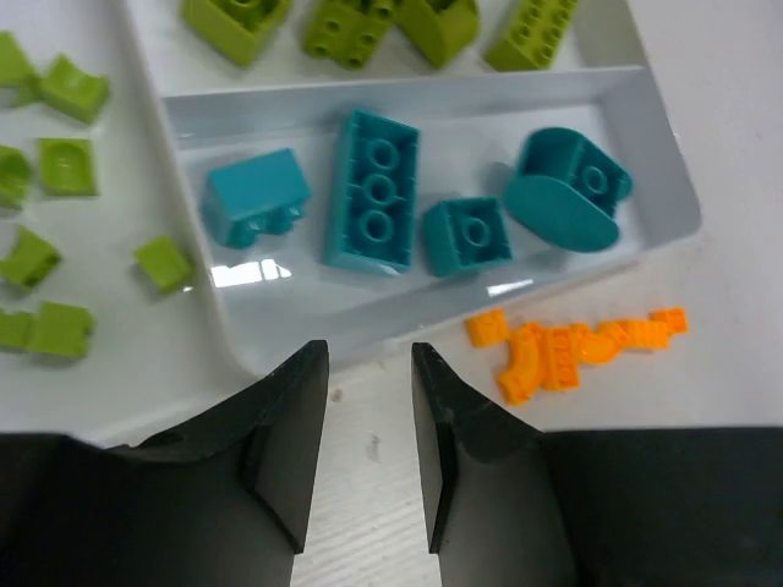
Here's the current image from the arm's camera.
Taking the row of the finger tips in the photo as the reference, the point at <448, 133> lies above it.
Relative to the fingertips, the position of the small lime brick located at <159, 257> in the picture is higher.
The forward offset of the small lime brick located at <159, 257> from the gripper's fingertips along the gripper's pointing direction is 0.034 meters.
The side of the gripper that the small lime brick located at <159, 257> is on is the left.
